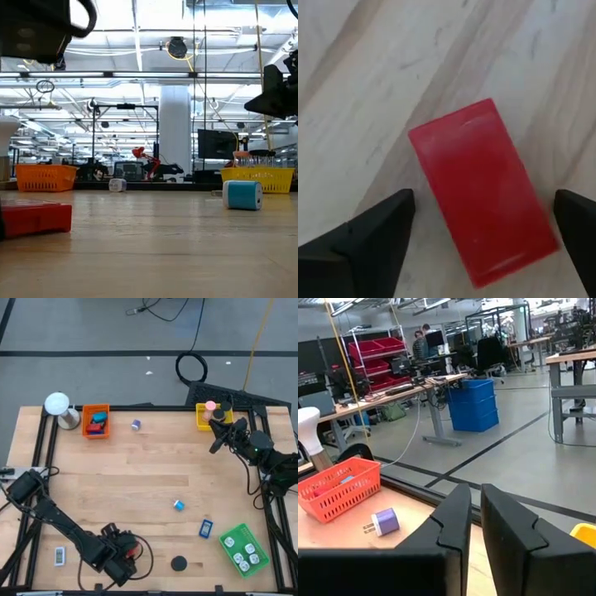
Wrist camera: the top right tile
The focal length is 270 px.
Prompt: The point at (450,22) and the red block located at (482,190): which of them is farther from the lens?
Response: point at (450,22)

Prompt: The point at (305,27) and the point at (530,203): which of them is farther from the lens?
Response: point at (305,27)

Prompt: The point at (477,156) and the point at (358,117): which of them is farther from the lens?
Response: point at (358,117)

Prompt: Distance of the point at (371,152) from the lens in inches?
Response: 4

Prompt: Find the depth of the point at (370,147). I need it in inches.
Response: 5

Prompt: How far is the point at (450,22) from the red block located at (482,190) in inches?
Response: 3

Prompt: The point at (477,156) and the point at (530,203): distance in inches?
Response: 1

